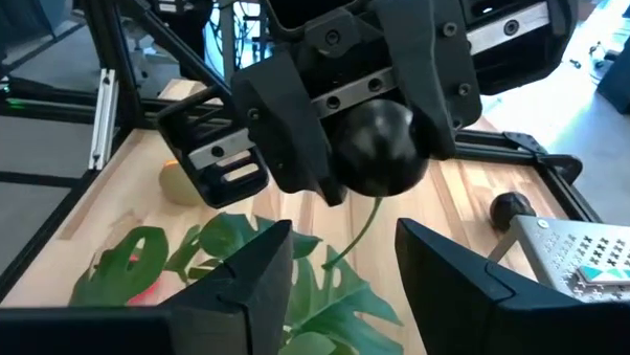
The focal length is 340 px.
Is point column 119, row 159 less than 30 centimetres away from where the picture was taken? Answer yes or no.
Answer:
no
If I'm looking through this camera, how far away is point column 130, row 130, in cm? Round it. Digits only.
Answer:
59
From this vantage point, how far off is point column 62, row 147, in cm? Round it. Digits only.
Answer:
54
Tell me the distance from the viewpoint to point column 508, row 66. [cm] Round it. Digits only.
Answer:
16
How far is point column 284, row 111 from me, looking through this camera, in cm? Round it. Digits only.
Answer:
12
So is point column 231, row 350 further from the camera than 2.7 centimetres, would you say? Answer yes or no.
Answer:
yes
